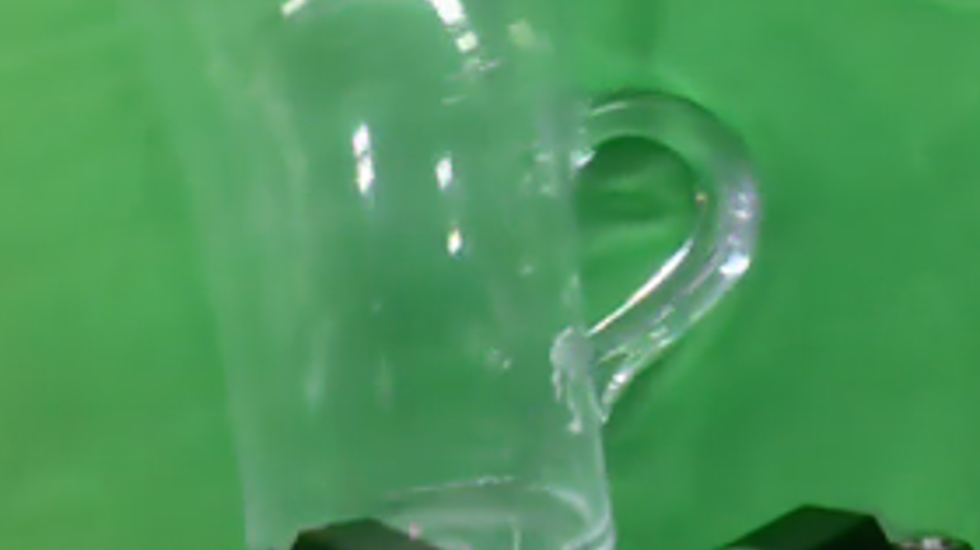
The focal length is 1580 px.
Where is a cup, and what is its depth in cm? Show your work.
Location: (383, 127)
Edges: (219, 312), (757, 201)
Size in pixels = √((757 - 219)² + (312 - 201)²) = 549 px
Real size ≈ 12.5 cm
Distance = focal length × real size / size in pixels = 1580 × 12.5 / 549 = 36.0 cm
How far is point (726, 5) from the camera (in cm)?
35.9
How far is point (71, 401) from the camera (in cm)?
36.3
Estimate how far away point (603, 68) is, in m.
0.36
